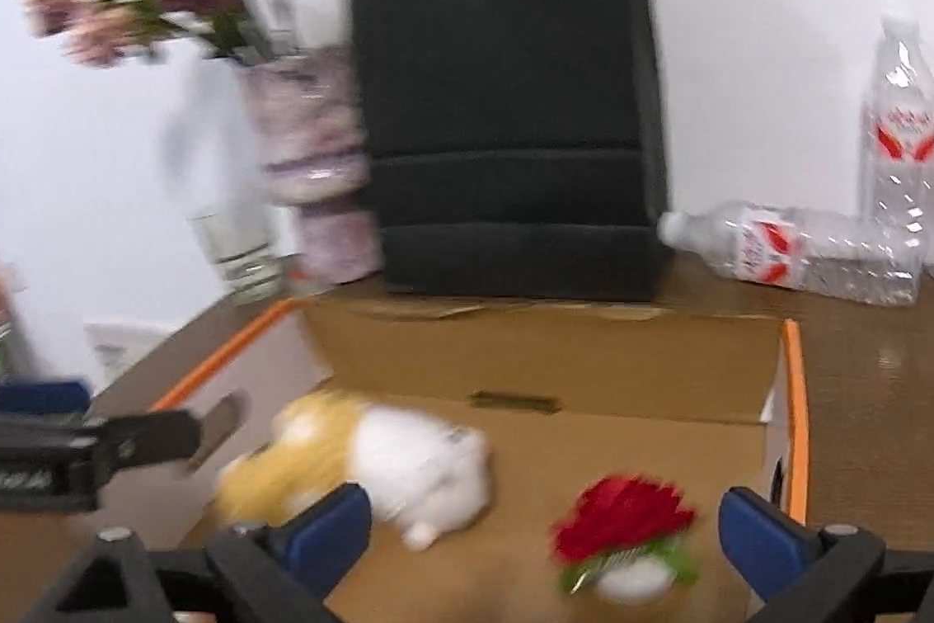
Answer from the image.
How wide is the red rose at (624, 517) from the gripper's point of view? (in inches) 2.3 in.
